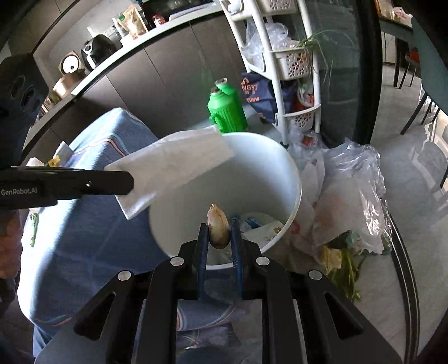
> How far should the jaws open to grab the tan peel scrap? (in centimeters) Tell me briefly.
1.5 centimetres or so.
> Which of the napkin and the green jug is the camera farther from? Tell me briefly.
The green jug is the more distant one.
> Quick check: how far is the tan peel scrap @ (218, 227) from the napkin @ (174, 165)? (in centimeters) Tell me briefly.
That's roughly 7.0 centimetres.
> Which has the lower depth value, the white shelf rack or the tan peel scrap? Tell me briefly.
It looks like the tan peel scrap is nearer.
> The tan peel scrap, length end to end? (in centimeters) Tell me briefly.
around 3.4 centimetres
